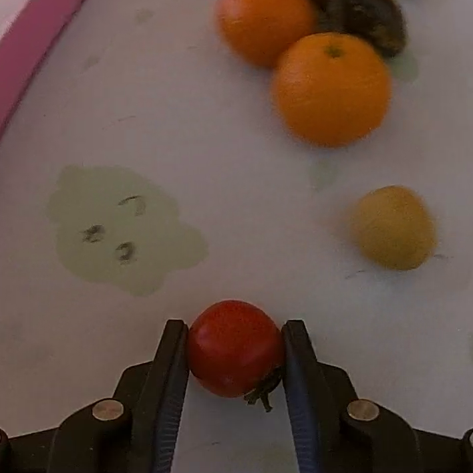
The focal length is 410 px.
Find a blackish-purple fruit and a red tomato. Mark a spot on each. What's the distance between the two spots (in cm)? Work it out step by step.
Blackish-purple fruit: pixel (359, 6), depth ≈ 13.0 cm
Red tomato: pixel (236, 348), depth ≈ 10.4 cm
Offset in the image plane ≈ 12.0 cm
Depth offset = 13.0 − 10.4 = 2.6 cm
Straight-line distance = √(offset in the image plane² + depth offset²) = √(12.0² + 2.6²) = 12.3 cm
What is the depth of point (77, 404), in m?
0.126
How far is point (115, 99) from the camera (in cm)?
16.6
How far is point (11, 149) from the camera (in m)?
0.164
